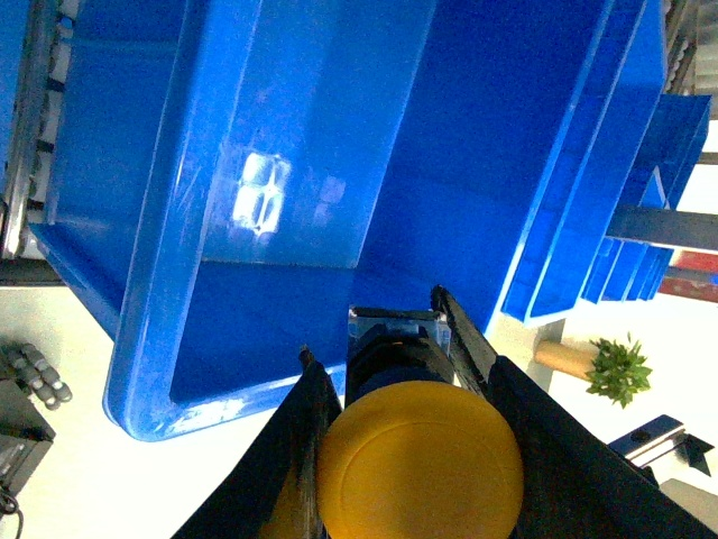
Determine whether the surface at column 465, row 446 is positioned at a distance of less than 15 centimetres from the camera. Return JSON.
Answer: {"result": true}
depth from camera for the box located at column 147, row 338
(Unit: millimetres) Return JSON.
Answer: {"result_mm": 147}
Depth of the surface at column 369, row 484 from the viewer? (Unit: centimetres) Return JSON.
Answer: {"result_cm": 7}
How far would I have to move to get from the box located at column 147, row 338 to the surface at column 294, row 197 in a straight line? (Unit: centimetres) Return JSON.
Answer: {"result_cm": 28}
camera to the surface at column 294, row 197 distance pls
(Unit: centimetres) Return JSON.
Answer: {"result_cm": 41}
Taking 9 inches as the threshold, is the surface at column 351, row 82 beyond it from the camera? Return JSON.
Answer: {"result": true}
